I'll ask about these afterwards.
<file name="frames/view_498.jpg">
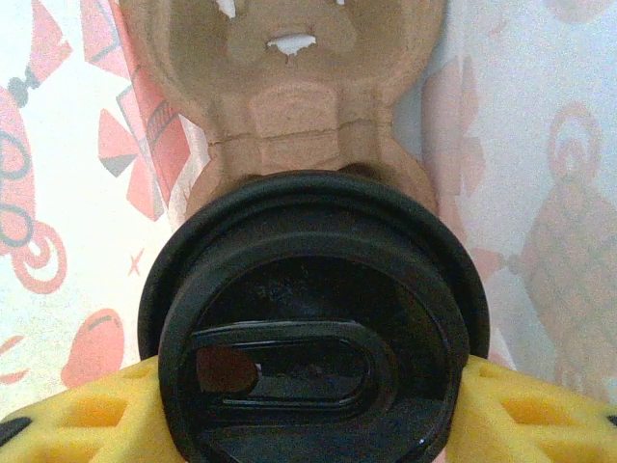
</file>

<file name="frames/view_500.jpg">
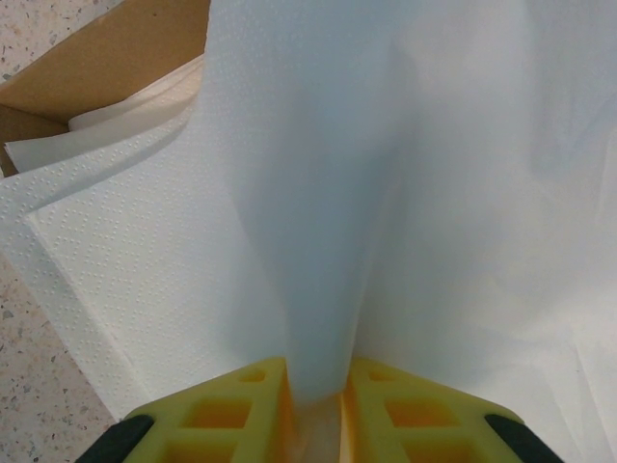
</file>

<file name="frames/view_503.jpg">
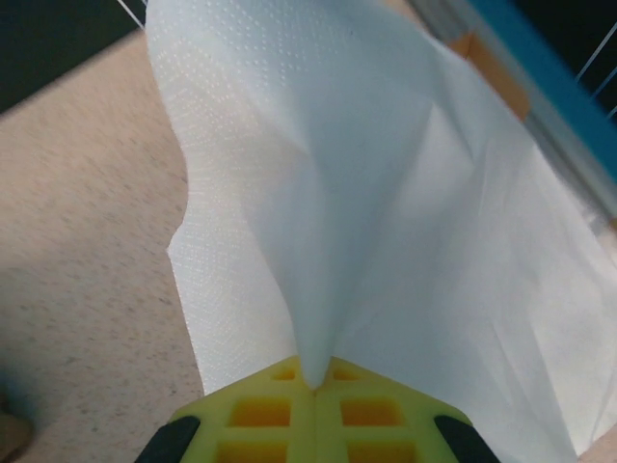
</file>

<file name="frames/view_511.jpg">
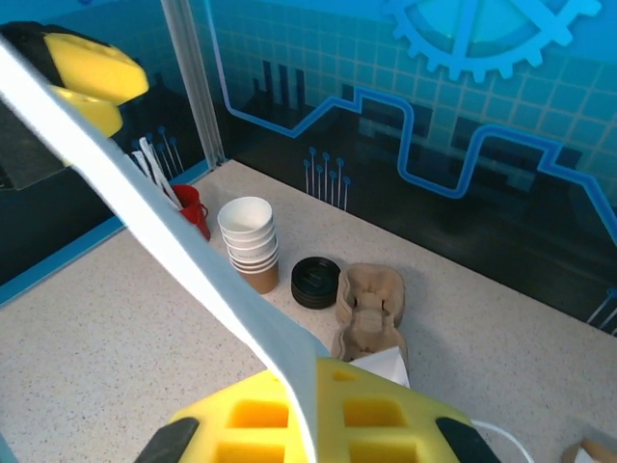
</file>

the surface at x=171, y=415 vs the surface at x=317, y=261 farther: the surface at x=317, y=261
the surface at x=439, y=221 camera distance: 716 millimetres
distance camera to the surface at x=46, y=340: 662 millimetres
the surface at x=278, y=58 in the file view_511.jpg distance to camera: 738 millimetres
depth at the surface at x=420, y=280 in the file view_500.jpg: 106 millimetres
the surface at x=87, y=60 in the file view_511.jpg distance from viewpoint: 245 millimetres
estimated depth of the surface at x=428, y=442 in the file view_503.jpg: 56 millimetres
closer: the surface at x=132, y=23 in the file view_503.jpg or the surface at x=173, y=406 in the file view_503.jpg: the surface at x=173, y=406 in the file view_503.jpg
